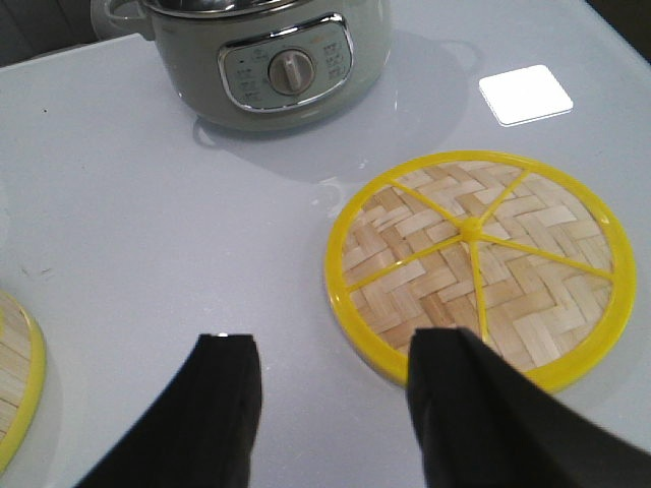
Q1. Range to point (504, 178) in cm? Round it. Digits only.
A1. 41

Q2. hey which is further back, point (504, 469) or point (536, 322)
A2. point (536, 322)

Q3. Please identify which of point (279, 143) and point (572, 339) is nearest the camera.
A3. point (572, 339)

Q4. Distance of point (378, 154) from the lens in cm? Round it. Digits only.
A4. 49

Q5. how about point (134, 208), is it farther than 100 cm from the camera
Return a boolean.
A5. False

